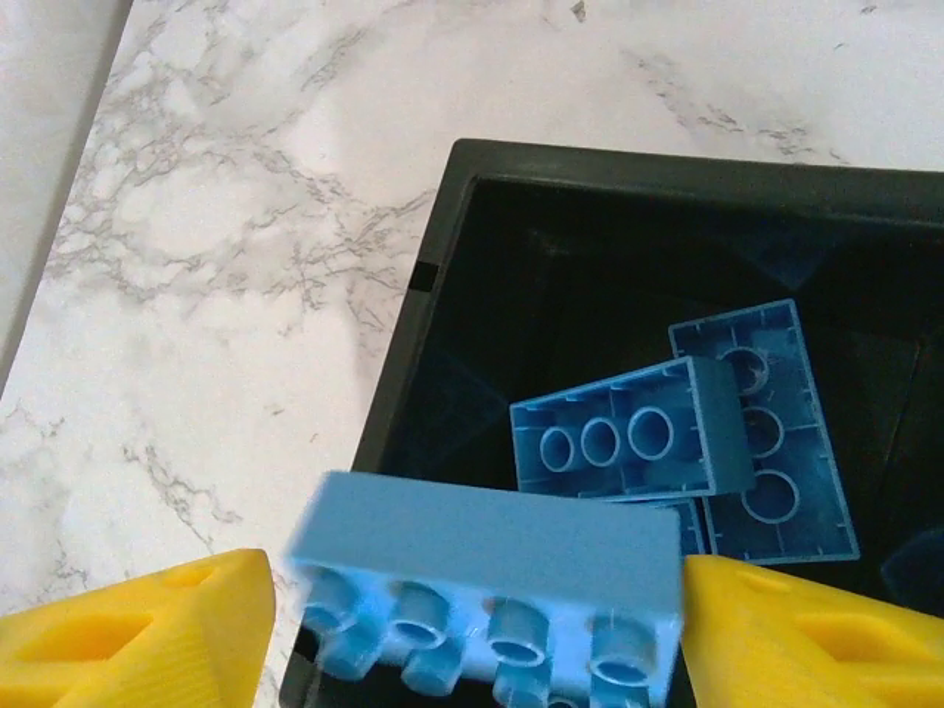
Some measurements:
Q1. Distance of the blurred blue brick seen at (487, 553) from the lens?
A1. Roughly 8.0 centimetres from the viewpoint.

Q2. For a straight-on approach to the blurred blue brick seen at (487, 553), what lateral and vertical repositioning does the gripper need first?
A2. Move the gripper 0.2 centimetres to the right and 1.4 centimetres up.

